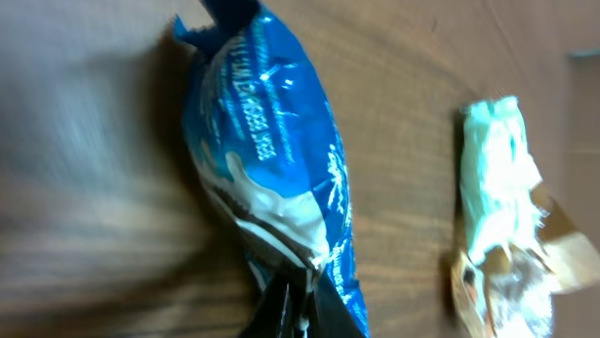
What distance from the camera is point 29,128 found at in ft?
0.262

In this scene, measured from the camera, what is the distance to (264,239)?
0.081 metres

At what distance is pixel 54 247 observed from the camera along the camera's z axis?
0.084m

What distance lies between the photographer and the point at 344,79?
0.541ft

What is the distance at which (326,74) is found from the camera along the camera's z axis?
0.508ft

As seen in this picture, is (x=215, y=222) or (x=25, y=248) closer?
(x=25, y=248)

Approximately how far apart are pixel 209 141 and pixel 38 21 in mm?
53

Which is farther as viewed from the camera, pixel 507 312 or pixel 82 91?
pixel 507 312

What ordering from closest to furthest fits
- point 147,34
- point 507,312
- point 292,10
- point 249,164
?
point 249,164 → point 147,34 → point 292,10 → point 507,312

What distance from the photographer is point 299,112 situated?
8.1cm

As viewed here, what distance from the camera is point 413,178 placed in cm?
21.7

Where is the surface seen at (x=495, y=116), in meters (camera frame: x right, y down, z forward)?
(0.152, -0.041, 0.244)

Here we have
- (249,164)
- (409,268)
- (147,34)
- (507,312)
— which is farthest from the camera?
(507,312)

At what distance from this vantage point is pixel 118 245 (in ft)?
0.309

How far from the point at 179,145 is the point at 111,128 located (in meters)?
0.021

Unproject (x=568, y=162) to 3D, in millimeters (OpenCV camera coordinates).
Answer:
(543, -13, 632)

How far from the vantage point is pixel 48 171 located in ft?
0.271

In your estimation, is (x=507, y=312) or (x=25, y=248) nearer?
(x=25, y=248)

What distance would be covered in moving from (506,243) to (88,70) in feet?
1.012

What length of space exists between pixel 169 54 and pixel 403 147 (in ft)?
0.503

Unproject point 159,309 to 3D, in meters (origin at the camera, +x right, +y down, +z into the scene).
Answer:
(-0.046, 0.046, 0.103)

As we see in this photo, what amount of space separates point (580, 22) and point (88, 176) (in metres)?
0.790
